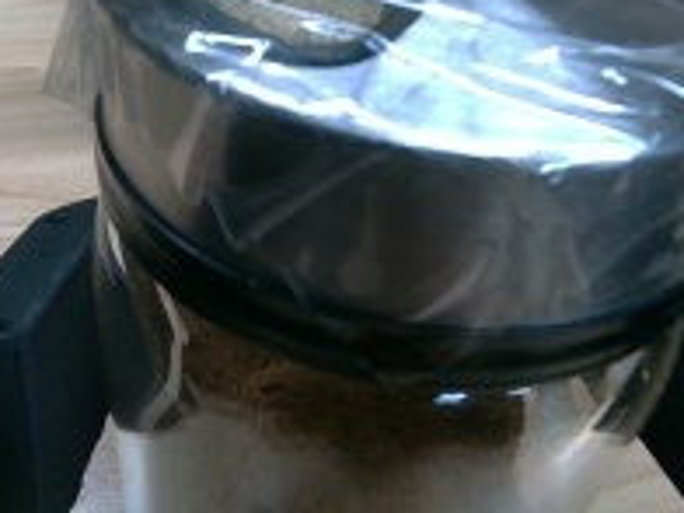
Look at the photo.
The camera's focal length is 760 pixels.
camera range to the spice jar @ <413, 242>: 0.061 m.
point <664, 162> distance from viewpoint: 0.062 m.
farther one between point <95, 368> and point <214, 95>: Point <95, 368>.
nearer the camera, point <483, 277> or point <682, 410>: Point <483, 277>.
sensor-to-point <333, 343> distance: 0.065 m.
true distance the spice jar @ <413, 242> to point <333, 343>: 0.012 m.
lens-to-point <500, 444> distance: 0.073 m.
